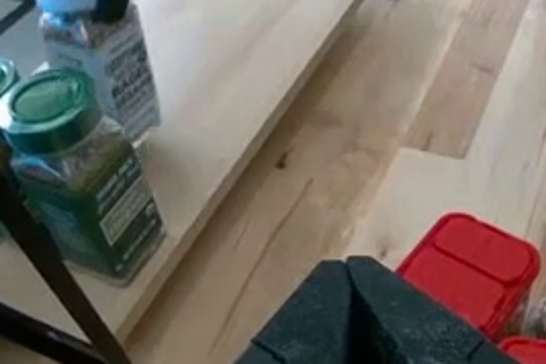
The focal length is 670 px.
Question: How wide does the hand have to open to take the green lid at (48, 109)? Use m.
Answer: 0.042 metres, roughly.

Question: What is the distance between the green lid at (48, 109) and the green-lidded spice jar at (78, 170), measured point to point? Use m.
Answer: I'd say 0.029 metres.

